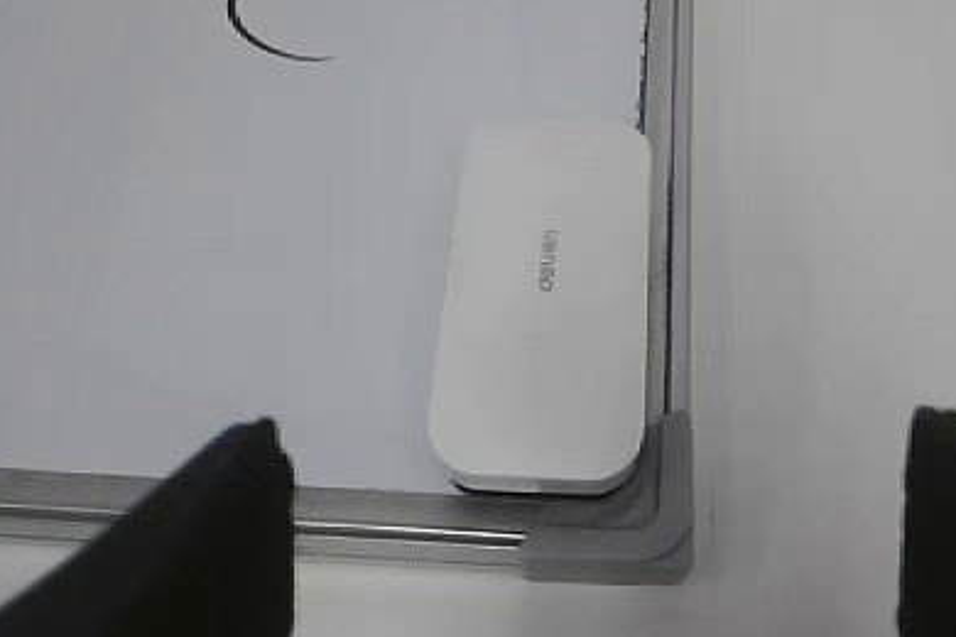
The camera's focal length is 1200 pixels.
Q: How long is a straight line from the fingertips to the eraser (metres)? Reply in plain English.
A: From the fingertips, the distance to the eraser comes to 0.233 m.
